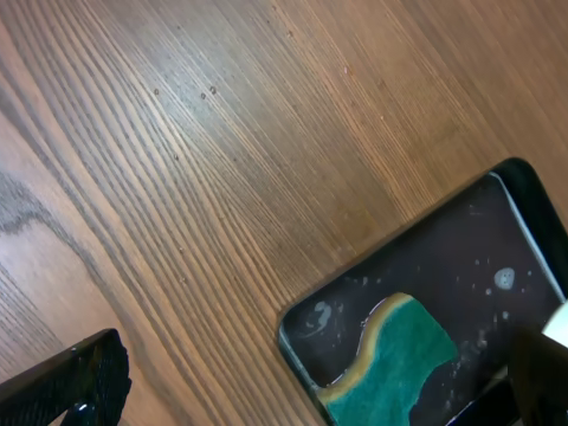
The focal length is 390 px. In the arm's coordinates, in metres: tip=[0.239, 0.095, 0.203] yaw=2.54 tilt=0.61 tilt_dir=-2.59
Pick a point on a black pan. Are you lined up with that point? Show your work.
Black pan: at (460, 237)
Where the gripper would land if lowered straight down: (242, 281)
Error right in the picture: about 0.198 m
Error up in the picture: about 0.037 m
Picture right, in the arm's axes = (cos(yaw), sin(yaw)) = (cos(2.54), sin(2.54)) = (-0.824, 0.566)
Picture up, in the arm's axes = (-sin(yaw), cos(yaw)) = (-0.566, -0.824)
Move = error right * picture right + error up * picture up = 0.198 * (-0.824, 0.566) + 0.037 * (-0.566, -0.824) = (-0.184, 0.082) m
Target = tip + move = (0.239, 0.095) + (-0.184, 0.082) = (0.055, 0.177) m
Length of the move = sqrt((-0.184)^2 + 0.082^2) = 0.201 m
Lined up (within 0.02 m)? 0.201 >= 0.02, so no
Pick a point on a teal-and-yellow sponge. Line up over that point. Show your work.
Teal-and-yellow sponge: at (395, 354)
Where the gripper would land if lowered straight down: (242, 281)
Error right in the picture: about 0.121 m
Error up in the picture: about -0.059 m
Picture right, in the arm's axes = (cos(yaw), sin(yaw)) = (cos(2.54), sin(2.54)) = (-0.824, 0.566)
Picture up, in the arm's axes = (-sin(yaw), cos(yaw)) = (-0.566, -0.824)
Move = error right * picture right + error up * picture up = 0.121 * (-0.824, 0.566) + (-0.059) * (-0.566, -0.824) = (-0.066, 0.117) m
Target = tip + move = (0.239, 0.095) + (-0.066, 0.117) = (0.173, 0.212) m
Length of the move = sqrt((-0.066)^2 + 0.117^2) = 0.134 m
Lined up to begin with (within 0.02 m)? 0.134 >= 0.02, so no
